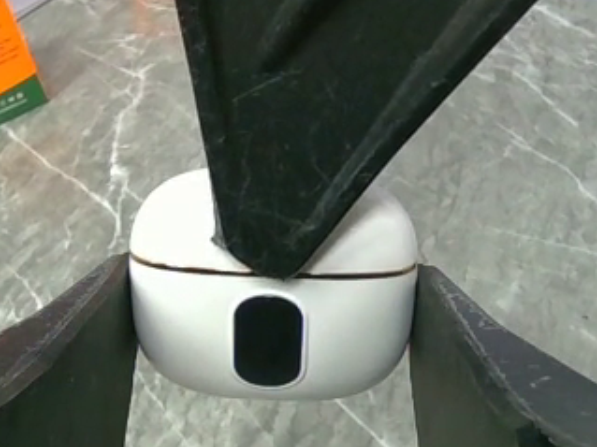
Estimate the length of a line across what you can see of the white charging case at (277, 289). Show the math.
Physical size ≈ 5.1 cm
Edges: (130, 275), (411, 302)
Size in the image = √((411 - 130)² + (302 - 275)²) = 282 px
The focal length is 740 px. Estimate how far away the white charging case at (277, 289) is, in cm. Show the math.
Depth = focal length × physical size / size in the image = 740 × 5.1 / 282 = 13.4 cm
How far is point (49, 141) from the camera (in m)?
0.597
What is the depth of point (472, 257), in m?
0.449
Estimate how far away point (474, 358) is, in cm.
9.6
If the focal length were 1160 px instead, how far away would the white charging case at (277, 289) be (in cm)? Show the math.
Depth = focal length × physical size / size in the image = 1160 × 5.1 / 282 = 21.0 cm
